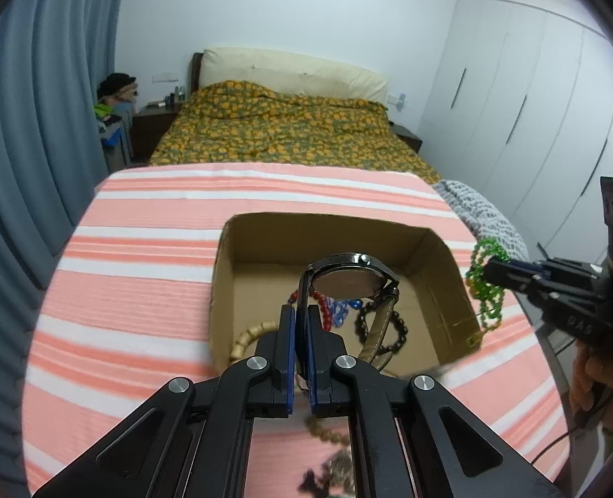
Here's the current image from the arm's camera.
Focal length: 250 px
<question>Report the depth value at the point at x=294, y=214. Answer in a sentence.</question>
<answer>The camera is 295 millimetres from the point at x=294, y=214.</answer>
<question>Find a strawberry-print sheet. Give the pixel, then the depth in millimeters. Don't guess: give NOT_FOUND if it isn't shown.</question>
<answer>NOT_FOUND</answer>
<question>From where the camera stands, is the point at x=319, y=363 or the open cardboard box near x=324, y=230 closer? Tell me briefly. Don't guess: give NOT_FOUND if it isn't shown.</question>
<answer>The point at x=319, y=363, it seems.</answer>
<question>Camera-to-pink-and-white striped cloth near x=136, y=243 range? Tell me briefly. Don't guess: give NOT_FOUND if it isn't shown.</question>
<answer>About 332 millimetres.</answer>
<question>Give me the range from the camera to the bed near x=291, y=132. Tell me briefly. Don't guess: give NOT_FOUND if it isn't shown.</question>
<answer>1510 millimetres from the camera.</answer>
